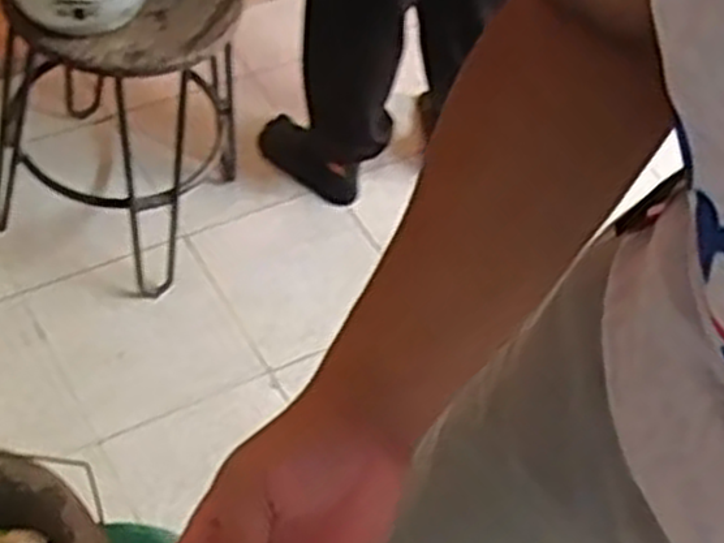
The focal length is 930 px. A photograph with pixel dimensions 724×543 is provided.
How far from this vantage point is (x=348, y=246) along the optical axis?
5.811ft

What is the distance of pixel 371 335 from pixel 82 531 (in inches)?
12.76

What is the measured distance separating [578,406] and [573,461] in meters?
0.034

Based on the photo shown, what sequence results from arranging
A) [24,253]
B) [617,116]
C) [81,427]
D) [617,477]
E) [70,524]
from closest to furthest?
[617,116] → [617,477] → [70,524] → [81,427] → [24,253]

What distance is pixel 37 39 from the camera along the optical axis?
1211 mm

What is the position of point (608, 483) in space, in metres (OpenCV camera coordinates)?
(0.144, 0.128, 0.575)

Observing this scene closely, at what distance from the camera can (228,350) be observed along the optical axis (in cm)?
158.1

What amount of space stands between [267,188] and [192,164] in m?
0.292

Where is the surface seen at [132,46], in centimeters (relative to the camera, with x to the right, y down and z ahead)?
(-30.8, -29.6, 126.1)

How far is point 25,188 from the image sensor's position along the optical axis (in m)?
1.600

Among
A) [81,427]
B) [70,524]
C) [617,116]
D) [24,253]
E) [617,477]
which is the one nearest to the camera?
[617,116]

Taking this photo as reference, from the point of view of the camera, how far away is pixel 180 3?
1.329 m

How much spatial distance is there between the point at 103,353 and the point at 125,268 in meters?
0.175

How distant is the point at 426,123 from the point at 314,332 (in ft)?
1.840

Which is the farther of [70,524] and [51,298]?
[51,298]

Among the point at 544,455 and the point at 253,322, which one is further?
the point at 253,322

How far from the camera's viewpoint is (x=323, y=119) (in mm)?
1630

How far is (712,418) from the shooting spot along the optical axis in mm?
505

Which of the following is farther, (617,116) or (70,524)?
(70,524)

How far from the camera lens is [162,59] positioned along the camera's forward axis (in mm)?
1267

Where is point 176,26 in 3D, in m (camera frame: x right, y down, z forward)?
(-0.256, -0.328, 1.304)

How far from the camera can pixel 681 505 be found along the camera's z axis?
1.704 ft
